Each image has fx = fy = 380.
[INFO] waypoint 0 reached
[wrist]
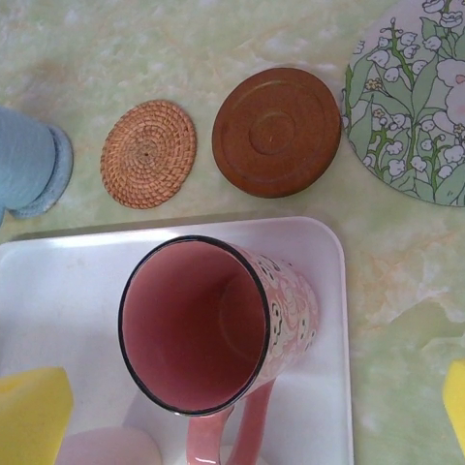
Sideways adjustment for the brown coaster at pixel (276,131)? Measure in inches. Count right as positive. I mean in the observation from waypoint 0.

+0.8

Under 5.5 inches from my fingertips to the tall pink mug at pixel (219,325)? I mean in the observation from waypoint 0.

no

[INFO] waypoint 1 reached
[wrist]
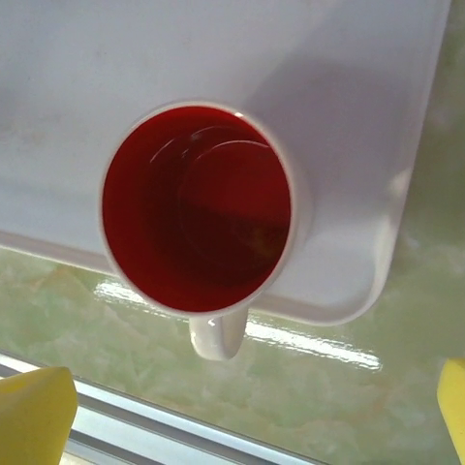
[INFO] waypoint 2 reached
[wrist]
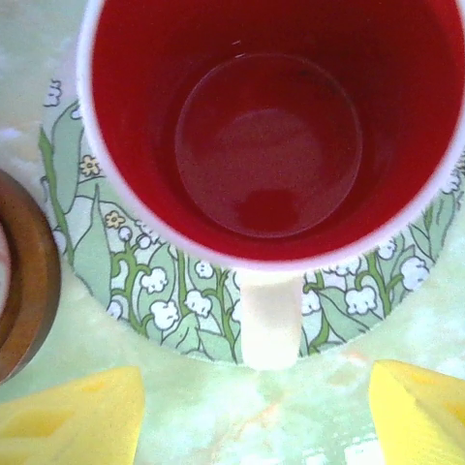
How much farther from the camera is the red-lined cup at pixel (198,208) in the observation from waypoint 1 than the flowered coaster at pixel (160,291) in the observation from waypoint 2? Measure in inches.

2.4

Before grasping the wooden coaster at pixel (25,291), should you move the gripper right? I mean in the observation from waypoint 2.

no

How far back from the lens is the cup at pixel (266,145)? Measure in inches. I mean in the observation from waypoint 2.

6.1

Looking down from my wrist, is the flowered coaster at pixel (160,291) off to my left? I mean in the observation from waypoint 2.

yes

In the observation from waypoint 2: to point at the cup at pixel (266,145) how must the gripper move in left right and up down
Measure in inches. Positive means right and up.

+0.2, +1.6

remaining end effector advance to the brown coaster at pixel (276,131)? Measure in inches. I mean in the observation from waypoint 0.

9.8

